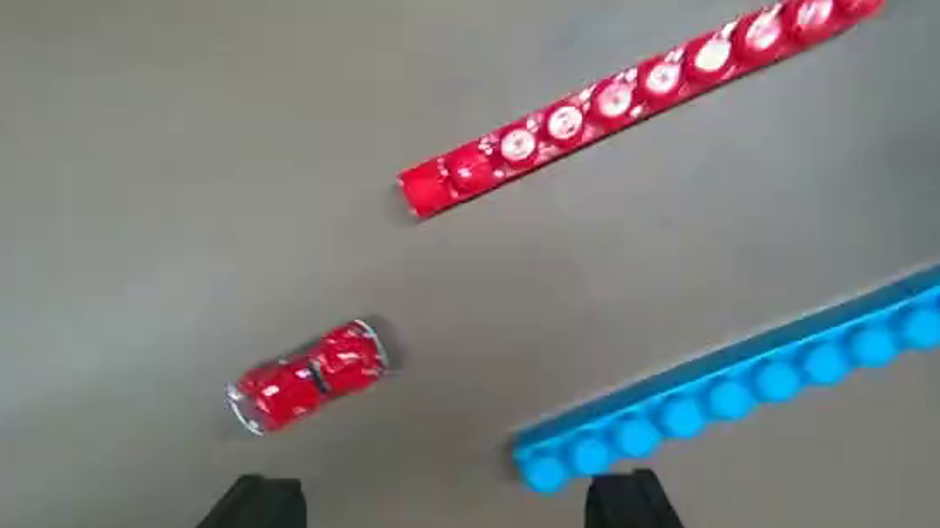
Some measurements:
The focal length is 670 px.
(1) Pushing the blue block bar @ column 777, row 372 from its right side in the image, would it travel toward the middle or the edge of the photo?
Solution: the middle
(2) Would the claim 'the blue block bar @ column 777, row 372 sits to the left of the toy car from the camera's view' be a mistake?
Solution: yes
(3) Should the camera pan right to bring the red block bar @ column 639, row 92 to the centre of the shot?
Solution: yes
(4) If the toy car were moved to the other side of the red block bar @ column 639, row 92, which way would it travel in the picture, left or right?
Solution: right
